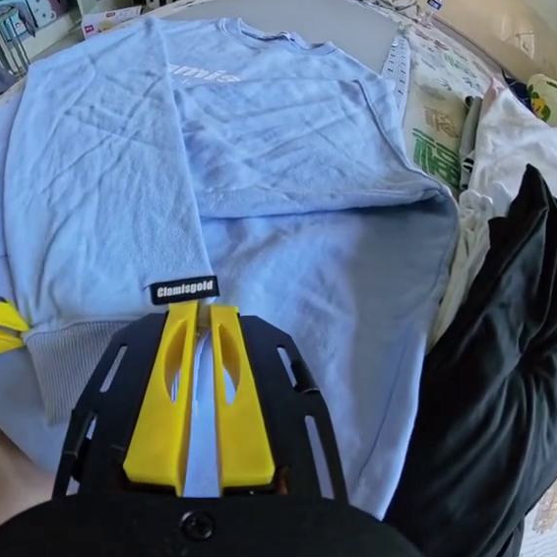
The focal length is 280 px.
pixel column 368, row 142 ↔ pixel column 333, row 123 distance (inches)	2.2
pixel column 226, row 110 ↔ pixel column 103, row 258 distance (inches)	10.3
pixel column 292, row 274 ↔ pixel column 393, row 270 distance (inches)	4.4
